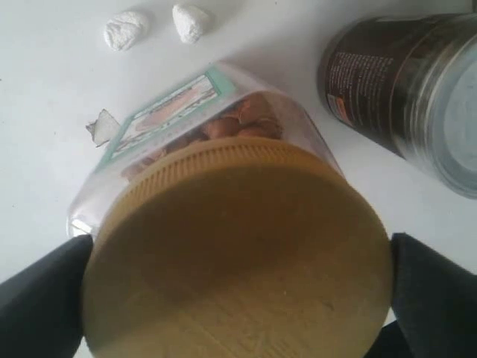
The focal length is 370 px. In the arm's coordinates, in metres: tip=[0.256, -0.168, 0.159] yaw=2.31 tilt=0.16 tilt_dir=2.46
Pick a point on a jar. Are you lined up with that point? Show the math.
Jar: at (232, 247)
Where the gripper would land: (242, 260)
Offset right in the image ≈ -0.008 m
Offset up in the image ≈ 0.021 m
Image right, in the arm's axes = (cos(yaw), sin(yaw)) = (cos(2.31), sin(2.31)) = (-0.674, 0.739)
Image up, in the arm's axes = (-sin(yaw), cos(yaw)) = (-0.739, -0.674)
Move = offset right × image right + offset up × image up = -0.008 × (-0.674, 0.739) + 0.021 × (-0.739, -0.674) = (-0.010, -0.020) m
Goal = tip + move = (0.256, -0.168) + (-0.010, -0.020) = (0.246, -0.188) m
Distance to move = √((-0.010)² + (-0.020)²) = 0.022 m
Lined up (within 0.02 m)? 0.022 ≥ 0.02, so no
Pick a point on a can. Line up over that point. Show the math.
Can: at (402, 83)
Where the gripper would land: (242, 260)
Offset right in the image ≈ 0.076 m
Offset up in the image ≈ 0.050 m
Image right, in the arm's axes = (cos(yaw), sin(yaw)) = (cos(2.31), sin(2.31)) = (-0.674, 0.739)
Image up, in the arm's axes = (-sin(yaw), cos(yaw)) = (-0.739, -0.674)
Move = offset right × image right + offset up × image up = 0.076 × (-0.674, 0.739) + 0.050 × (-0.739, -0.674) = (-0.088, 0.022) m
Goal = tip + move = (0.256, -0.168) + (-0.088, 0.022) = (0.168, -0.146) m
Distance to move = √((-0.088)² + 0.022²) = 0.091 m
Lined up already (within 0.02 m)? 0.091 ≥ 0.02, so no
